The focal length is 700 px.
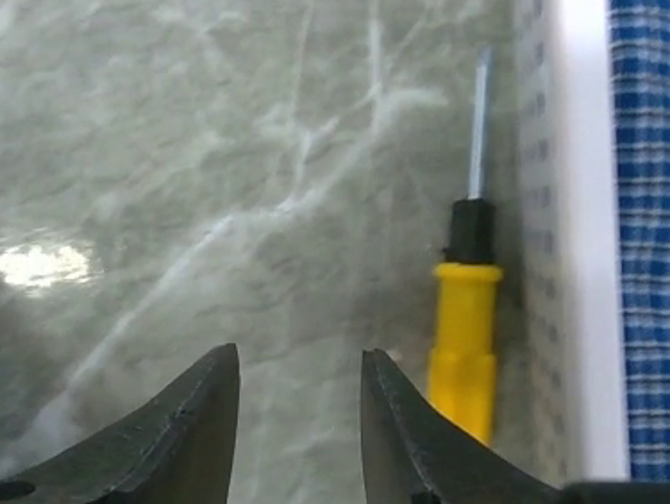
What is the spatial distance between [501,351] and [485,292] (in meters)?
0.027

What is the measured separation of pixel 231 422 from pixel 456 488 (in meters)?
0.082

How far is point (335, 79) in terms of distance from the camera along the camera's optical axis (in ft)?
0.687

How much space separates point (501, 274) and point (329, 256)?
0.164 ft

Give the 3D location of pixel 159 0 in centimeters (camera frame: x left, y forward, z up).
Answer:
(5.0, 20.3, 7.2)

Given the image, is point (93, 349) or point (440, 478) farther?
point (93, 349)

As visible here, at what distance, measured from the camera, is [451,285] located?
201mm

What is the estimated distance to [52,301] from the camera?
20.1cm

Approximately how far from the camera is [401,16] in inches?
8.32

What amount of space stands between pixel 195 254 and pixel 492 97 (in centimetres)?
10.1

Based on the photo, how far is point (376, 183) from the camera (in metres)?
0.212

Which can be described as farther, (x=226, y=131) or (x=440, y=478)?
(x=226, y=131)

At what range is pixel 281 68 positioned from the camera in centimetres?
20.7

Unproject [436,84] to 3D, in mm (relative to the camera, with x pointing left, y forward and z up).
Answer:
(-30, 213, 50)

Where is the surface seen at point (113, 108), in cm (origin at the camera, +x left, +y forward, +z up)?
(6.4, 20.2, 4.1)

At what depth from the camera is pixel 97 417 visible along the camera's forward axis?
0.203 m

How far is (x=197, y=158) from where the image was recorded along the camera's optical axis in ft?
0.672

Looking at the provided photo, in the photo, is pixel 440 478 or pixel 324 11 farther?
pixel 324 11

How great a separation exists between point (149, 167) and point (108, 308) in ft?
0.140

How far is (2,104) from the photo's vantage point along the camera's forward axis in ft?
0.649

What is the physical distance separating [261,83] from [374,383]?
0.113m
